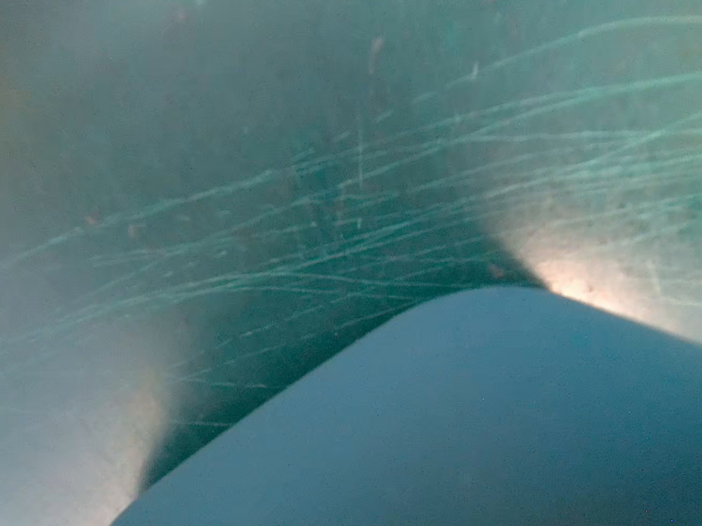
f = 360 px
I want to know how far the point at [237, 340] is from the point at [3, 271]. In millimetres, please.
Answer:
47
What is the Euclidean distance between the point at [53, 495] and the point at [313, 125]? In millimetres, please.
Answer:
106
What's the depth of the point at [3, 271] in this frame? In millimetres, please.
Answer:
71
